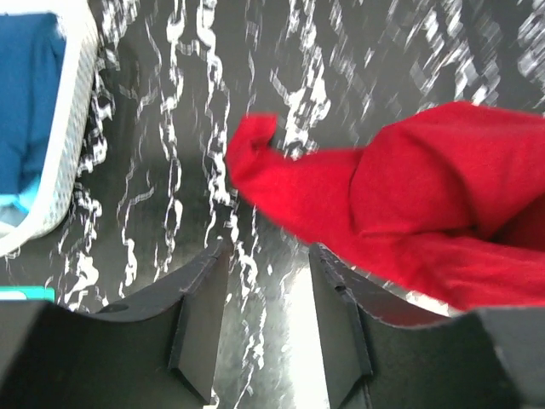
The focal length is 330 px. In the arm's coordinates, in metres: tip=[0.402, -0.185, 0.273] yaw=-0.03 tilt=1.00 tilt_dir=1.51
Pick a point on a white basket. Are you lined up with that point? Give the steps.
White basket: pixel (48, 212)
Where the gripper would land if lowered vertically: (259, 252)
Gap right in the image ~ -0.215 m
Gap up in the image ~ 0.036 m
Image right, in the arm's axes = (cos(yaw), sin(yaw)) = (cos(-0.03), sin(-0.03)) = (1.000, -0.030)
Image up, in the arm's axes = (-sin(yaw), cos(yaw)) = (0.030, 1.000)
Move = gap right * image right + gap up * image up = -0.215 * (1.000, -0.030) + 0.036 * (0.030, 1.000) = (-0.214, 0.042) m
Goal = tip + move = (0.402, -0.185) + (-0.214, 0.042) = (0.188, -0.143) m
Distance to move = sqrt((-0.214)**2 + 0.042**2) = 0.218 m
Lined up (within 0.02 m)? 0.218 >= 0.02, so no
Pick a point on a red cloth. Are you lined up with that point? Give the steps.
Red cloth: pixel (434, 208)
Where the gripper would land if lowered vertically: (259, 252)
Gap right in the image ~ 0.187 m
Gap up in the image ~ 0.051 m
Image right, in the arm's axes = (cos(yaw), sin(yaw)) = (cos(-0.03), sin(-0.03)) = (1.000, -0.030)
Image up, in the arm's axes = (-sin(yaw), cos(yaw)) = (0.030, 1.000)
Move = gap right * image right + gap up * image up = 0.187 * (1.000, -0.030) + 0.051 * (0.030, 1.000) = (0.189, 0.045) m
Goal = tip + move = (0.402, -0.185) + (0.189, 0.045) = (0.591, -0.140) m
Distance to move = sqrt(0.189**2 + 0.045**2) = 0.194 m
Lined up (within 0.02 m)? 0.194 >= 0.02, so no
